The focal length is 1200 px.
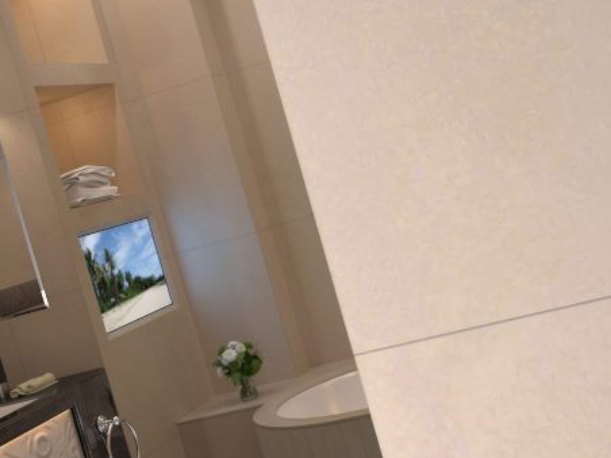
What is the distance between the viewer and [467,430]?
35.7 inches

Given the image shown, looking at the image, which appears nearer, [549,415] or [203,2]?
[549,415]

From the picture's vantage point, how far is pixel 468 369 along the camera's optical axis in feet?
2.95

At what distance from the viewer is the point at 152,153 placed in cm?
483

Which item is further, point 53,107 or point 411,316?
point 53,107

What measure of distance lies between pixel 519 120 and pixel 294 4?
0.19 meters

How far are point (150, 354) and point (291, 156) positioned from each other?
98cm

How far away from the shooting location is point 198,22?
471 cm

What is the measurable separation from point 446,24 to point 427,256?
0.56ft

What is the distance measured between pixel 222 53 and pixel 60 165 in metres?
0.80

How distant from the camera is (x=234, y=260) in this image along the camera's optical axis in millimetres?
4783

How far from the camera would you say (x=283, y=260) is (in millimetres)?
4881

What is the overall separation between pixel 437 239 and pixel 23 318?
3526 millimetres

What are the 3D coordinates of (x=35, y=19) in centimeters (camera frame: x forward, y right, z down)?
(483, -108, -84)

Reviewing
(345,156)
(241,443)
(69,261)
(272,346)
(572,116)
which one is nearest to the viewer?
(572,116)

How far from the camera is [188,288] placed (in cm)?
486

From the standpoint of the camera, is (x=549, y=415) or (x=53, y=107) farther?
(x=53, y=107)

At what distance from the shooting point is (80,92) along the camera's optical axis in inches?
187

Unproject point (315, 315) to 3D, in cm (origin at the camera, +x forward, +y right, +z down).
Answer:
(487, 4, 35)

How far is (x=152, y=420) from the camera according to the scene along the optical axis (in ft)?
14.3

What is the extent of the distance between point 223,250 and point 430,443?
3899mm

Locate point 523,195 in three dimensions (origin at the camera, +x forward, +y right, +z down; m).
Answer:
(0.87, 0.16, -0.02)

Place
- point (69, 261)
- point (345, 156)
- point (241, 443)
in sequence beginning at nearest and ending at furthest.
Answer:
point (345, 156) → point (69, 261) → point (241, 443)
